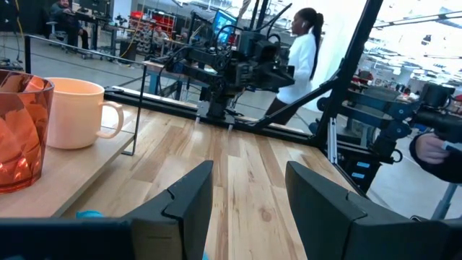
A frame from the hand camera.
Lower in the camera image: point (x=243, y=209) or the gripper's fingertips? point (x=243, y=209)
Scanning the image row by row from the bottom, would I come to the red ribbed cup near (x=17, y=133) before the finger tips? no
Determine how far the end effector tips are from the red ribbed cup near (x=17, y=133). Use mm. 252
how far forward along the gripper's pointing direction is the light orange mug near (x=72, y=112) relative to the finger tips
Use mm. 209
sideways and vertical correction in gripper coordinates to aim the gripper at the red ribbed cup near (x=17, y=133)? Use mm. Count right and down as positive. -222, 24
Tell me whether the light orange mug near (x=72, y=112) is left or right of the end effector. left
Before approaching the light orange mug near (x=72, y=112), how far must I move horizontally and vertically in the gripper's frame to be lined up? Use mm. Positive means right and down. -229, 27
